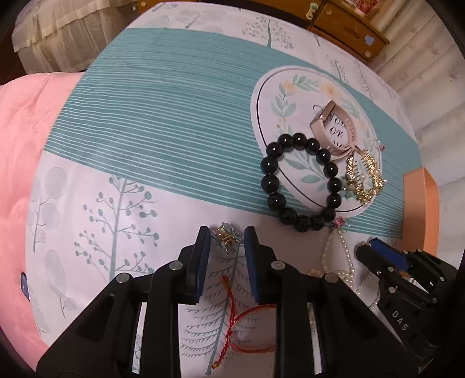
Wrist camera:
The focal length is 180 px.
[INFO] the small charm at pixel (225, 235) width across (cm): 1.8
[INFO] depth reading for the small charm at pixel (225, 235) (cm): 13.3
